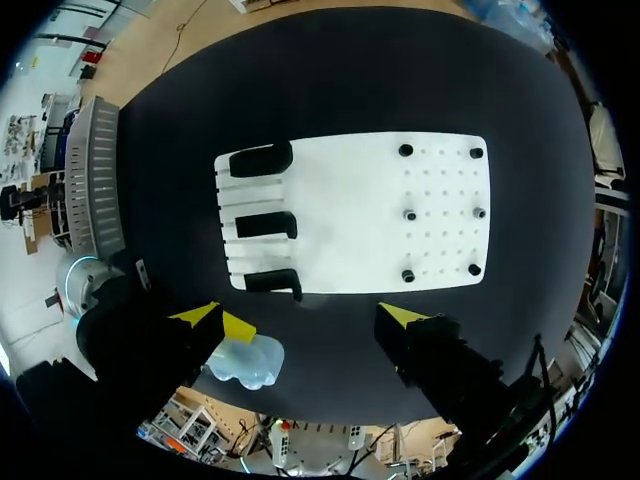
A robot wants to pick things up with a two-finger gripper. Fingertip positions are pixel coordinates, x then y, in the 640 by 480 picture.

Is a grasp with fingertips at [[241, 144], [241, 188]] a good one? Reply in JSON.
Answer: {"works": true}

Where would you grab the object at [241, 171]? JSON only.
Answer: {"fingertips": [[266, 139], [267, 188]]}

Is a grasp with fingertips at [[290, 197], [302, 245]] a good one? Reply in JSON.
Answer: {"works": true}

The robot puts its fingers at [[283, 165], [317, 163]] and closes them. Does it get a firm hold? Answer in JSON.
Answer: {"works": false, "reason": "misses"}

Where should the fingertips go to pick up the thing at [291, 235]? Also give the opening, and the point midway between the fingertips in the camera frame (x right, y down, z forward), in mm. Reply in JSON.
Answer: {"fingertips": [[282, 220], [316, 222]], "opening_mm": 32, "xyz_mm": [-8, -11, 196]}

